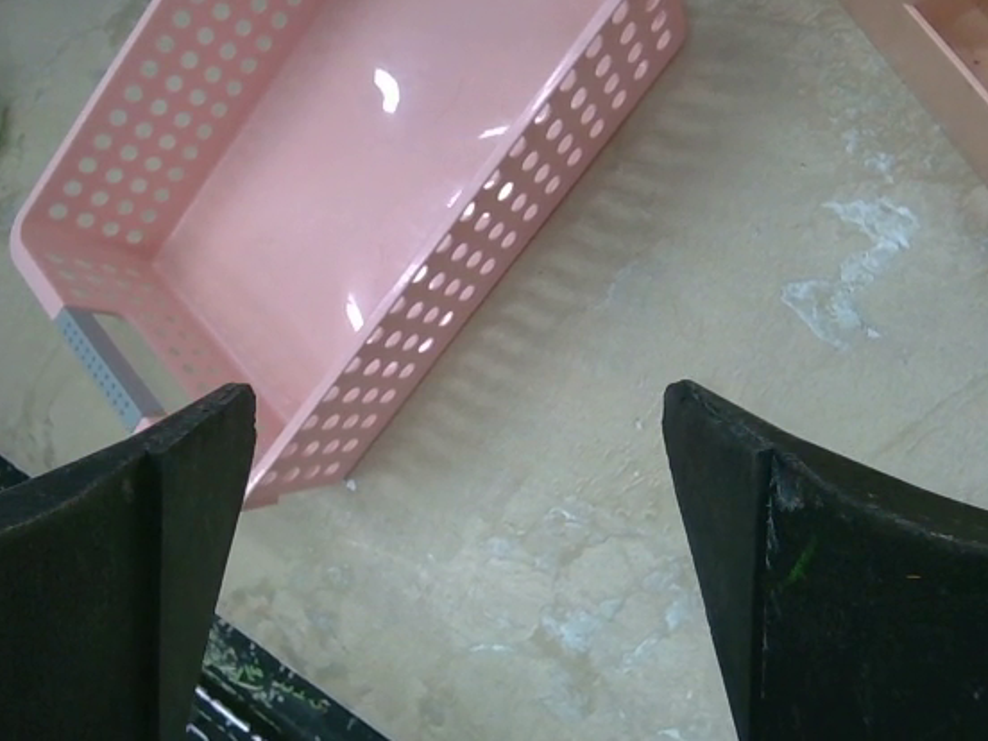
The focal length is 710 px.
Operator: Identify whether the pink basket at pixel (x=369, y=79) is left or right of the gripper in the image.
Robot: left
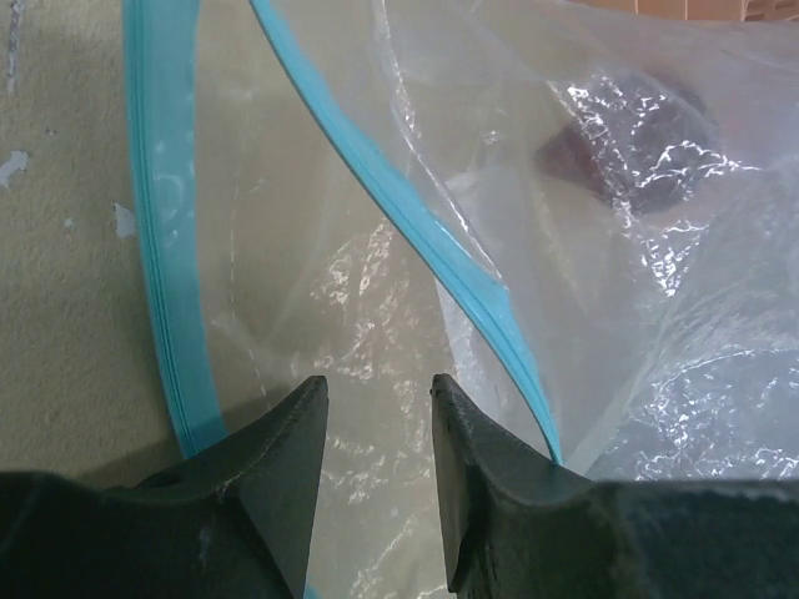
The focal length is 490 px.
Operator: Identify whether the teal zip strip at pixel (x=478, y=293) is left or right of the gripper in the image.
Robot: right
